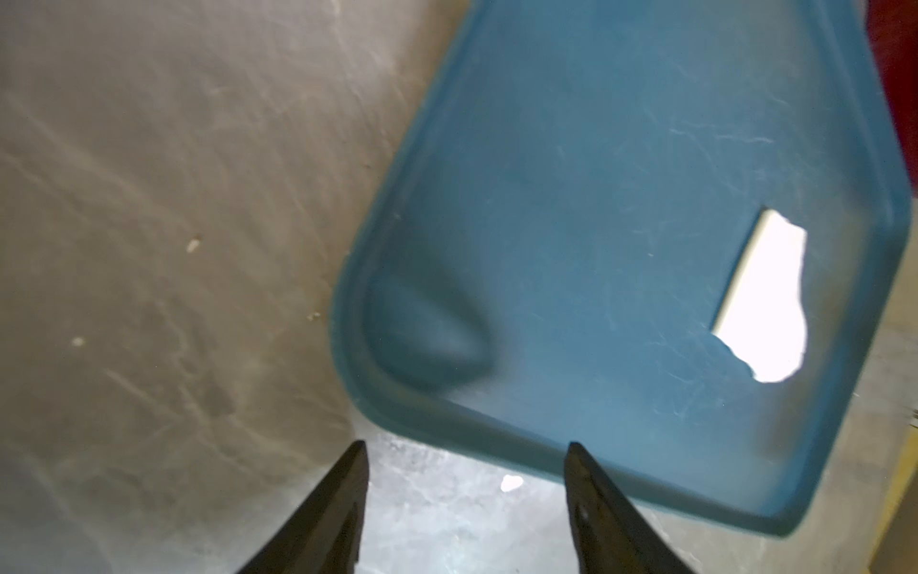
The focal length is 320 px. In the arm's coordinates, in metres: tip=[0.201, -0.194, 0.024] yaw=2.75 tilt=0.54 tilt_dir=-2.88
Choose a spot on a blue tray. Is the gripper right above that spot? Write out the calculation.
Blue tray: at (610, 134)
Where the gripper would land: (439, 424)
Gap right in the image ~ 0.071 m
Gap up in the image ~ 0.096 m
Image right, in the arm's axes = (cos(yaw), sin(yaw)) = (cos(2.75), sin(2.75)) = (-0.924, 0.382)
Image up, in the arm's axes = (-sin(yaw), cos(yaw)) = (-0.382, -0.924)
Move = gap right * image right + gap up * image up = 0.071 * (-0.924, 0.382) + 0.096 * (-0.382, -0.924) = (-0.102, -0.062) m
New position = tip + move = (0.201, -0.194) + (-0.102, -0.062) = (0.099, -0.256) m
Length of the move = sqrt((-0.102)**2 + (-0.062)**2) = 0.119 m
Lined up (within 0.02 m)? 0.119 >= 0.02, so no
